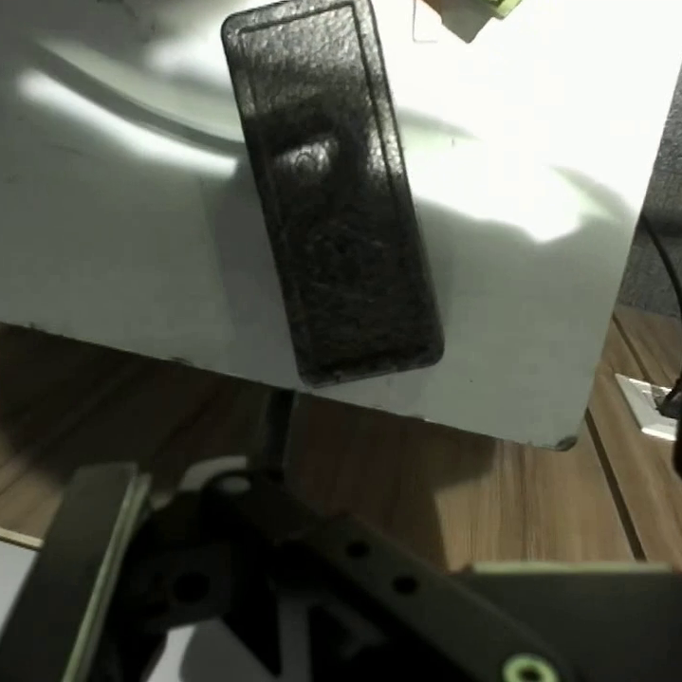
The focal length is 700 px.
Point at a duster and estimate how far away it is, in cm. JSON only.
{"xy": [339, 208], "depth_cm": 22.3}
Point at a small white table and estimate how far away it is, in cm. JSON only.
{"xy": [46, 227], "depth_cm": 26.6}
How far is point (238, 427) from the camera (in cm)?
54.6
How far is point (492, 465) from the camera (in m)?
0.582
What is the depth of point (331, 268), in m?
0.226
